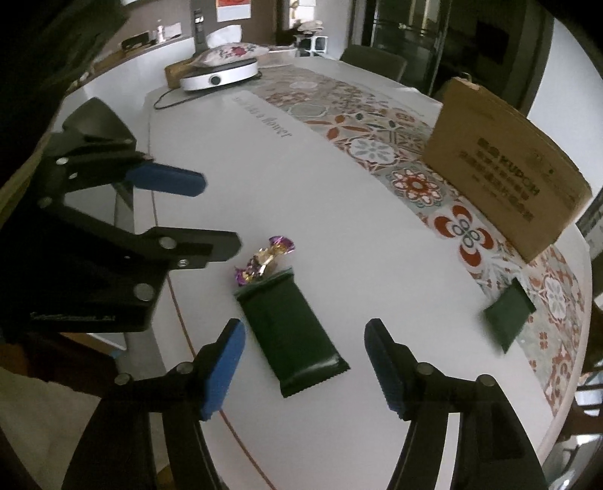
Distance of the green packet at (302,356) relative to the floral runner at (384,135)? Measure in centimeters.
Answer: 37.0cm
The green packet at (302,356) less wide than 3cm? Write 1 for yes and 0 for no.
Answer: 0
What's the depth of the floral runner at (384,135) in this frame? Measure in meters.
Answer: 0.346m
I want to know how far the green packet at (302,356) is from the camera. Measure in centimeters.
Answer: 15.4cm
